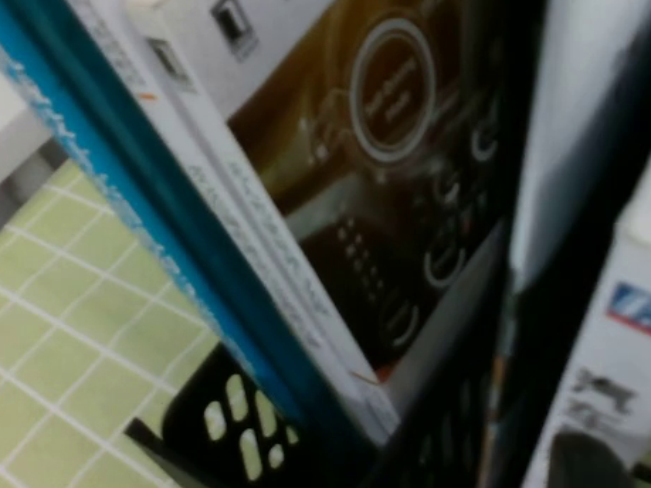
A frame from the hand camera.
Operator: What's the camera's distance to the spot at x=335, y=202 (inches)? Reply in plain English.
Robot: The spot at x=335, y=202 sits 9.1 inches from the camera.
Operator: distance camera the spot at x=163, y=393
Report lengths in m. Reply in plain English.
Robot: From where the picture was taken, the spot at x=163, y=393 is about 0.456 metres away.
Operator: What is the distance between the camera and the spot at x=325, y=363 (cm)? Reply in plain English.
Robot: Seen from the camera, the spot at x=325, y=363 lies at a depth of 28.7 centimetres.
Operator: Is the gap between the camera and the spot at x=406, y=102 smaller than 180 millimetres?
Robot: no
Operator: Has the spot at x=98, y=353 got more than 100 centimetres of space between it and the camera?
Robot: no
